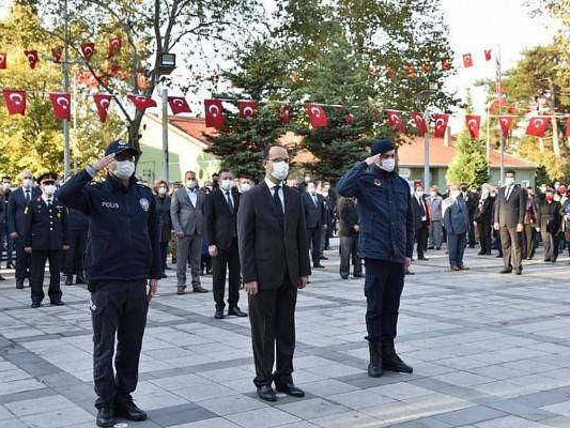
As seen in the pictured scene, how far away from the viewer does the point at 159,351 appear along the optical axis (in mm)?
8174

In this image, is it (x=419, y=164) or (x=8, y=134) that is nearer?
(x=8, y=134)

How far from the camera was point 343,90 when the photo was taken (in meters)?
31.5

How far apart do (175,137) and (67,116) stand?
3304 cm

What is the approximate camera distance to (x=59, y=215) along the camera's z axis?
41.2 ft

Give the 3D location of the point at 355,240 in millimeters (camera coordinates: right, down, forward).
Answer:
(1392, 516, 15547)

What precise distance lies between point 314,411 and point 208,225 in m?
5.15

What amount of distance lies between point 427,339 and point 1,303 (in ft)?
23.2

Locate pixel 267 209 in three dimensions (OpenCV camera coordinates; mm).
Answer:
(-137, -39, 6376)

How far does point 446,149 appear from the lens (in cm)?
6318

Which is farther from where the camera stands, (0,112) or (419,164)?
(419,164)

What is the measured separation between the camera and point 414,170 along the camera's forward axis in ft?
189

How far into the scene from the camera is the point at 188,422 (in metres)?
5.57

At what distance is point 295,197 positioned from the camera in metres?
6.56

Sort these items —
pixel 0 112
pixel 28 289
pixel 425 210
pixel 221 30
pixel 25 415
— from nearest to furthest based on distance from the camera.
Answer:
1. pixel 25 415
2. pixel 28 289
3. pixel 425 210
4. pixel 221 30
5. pixel 0 112

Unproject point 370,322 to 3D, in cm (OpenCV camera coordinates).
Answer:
(76, 97, 703)

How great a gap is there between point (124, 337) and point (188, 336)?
337 centimetres

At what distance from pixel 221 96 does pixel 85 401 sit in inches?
936

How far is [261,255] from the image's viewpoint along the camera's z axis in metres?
6.30

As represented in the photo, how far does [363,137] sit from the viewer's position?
33063mm

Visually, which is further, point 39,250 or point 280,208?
point 39,250

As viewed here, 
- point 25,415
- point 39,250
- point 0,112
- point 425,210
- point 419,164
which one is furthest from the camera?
point 419,164

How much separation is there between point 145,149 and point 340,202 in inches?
1854
